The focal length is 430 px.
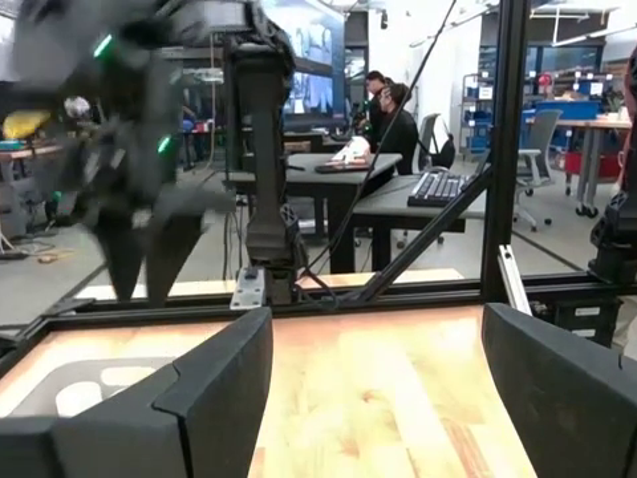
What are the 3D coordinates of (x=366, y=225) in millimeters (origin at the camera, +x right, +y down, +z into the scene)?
(134, -38, 1179)

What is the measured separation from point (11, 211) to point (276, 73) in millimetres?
4948

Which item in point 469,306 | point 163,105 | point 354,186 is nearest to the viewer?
point 163,105

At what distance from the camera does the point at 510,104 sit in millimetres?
636

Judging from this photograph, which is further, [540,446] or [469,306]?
[469,306]

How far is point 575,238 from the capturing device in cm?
365.9

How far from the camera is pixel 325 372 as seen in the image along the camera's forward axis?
557 millimetres

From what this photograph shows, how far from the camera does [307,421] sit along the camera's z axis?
0.47 meters

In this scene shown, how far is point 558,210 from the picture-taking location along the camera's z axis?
4.57 m

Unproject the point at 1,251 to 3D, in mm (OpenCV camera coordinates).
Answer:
(-2895, 116, 4010)

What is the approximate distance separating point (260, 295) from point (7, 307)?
9.852 feet

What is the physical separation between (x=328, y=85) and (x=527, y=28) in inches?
40.68

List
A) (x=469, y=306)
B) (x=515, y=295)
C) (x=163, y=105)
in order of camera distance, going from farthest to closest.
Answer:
(x=469, y=306) → (x=515, y=295) → (x=163, y=105)

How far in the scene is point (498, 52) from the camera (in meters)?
0.63

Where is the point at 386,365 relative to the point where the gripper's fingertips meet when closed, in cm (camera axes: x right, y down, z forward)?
(7.7, 14.8, 45.6)

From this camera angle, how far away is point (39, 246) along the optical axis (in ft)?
13.86

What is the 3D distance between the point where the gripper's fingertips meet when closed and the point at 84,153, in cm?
28.6

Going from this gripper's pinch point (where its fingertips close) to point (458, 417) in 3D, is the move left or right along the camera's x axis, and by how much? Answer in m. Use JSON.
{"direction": "right", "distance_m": 0.140}

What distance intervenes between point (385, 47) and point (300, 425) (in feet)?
16.96

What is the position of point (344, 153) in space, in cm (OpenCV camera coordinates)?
(8.4, -27.5, 138.3)

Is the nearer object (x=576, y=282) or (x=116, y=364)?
(x=116, y=364)

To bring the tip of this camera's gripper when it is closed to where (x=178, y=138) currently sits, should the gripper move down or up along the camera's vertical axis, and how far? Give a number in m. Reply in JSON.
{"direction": "up", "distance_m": 0.103}

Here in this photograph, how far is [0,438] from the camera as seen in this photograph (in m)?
0.04

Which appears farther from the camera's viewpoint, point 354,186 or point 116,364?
point 354,186

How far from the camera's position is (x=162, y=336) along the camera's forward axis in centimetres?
66.0

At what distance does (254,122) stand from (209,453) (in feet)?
1.97

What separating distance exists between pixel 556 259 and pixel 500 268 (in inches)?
113.85
